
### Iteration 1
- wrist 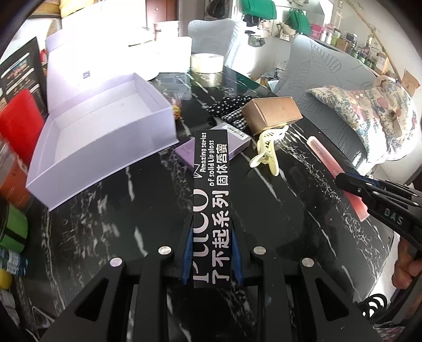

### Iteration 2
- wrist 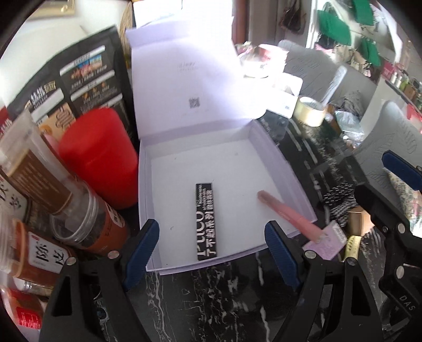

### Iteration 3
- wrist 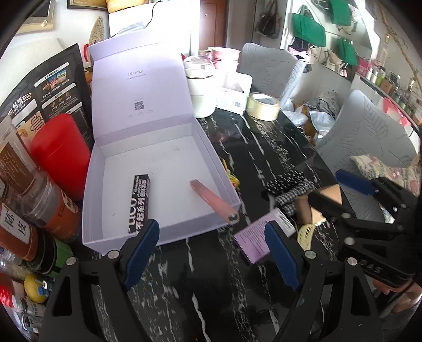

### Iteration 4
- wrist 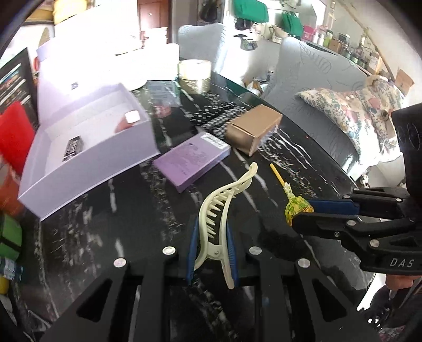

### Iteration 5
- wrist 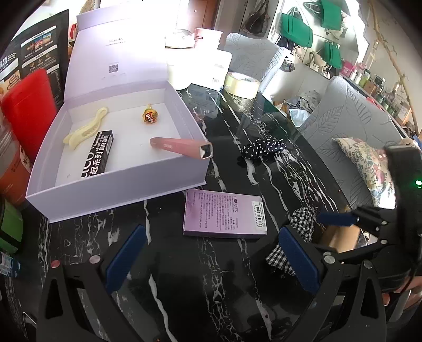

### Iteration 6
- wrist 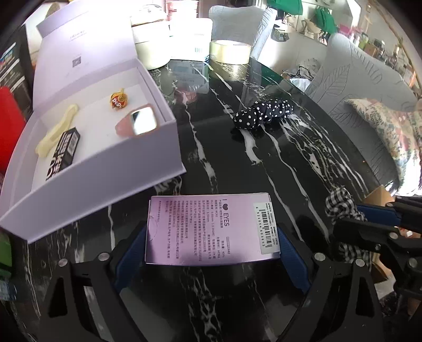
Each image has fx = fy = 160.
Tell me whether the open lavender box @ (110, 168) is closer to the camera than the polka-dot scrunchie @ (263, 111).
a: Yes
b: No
a: Yes
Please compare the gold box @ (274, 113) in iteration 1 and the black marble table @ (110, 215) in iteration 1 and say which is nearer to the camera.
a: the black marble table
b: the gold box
a: the black marble table
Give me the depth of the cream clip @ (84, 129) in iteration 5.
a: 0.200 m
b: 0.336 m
a: 0.200 m
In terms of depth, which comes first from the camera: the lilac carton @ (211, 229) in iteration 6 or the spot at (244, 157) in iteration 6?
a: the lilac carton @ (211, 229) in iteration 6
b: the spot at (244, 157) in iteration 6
a: the lilac carton @ (211, 229) in iteration 6
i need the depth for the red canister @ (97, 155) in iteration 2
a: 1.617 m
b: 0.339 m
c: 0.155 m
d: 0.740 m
c: 0.155 m
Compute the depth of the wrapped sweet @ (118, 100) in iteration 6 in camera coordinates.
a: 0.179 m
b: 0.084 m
a: 0.179 m
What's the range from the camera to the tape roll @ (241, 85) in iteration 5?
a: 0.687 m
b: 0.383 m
b: 0.383 m
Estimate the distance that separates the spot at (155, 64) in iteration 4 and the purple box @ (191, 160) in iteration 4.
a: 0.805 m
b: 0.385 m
b: 0.385 m
